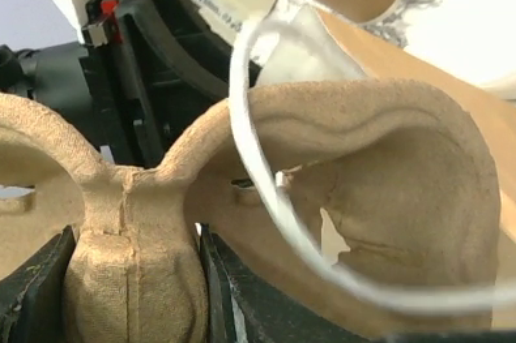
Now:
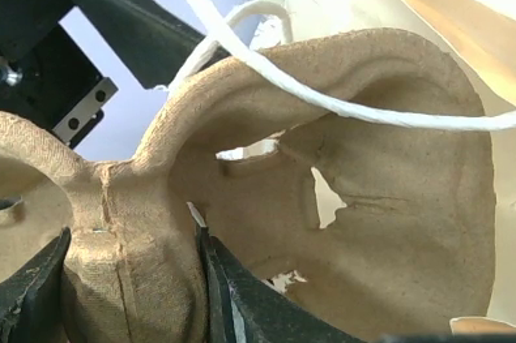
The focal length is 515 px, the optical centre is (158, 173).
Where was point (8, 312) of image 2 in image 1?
on the gripper
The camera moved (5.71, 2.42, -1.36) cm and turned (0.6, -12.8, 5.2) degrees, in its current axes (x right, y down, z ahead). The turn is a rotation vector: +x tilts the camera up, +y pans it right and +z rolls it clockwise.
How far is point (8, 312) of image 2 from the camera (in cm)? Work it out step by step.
In image 1: it moves with the camera, so can't triangulate
Estimated depth ≈ 8.6 cm
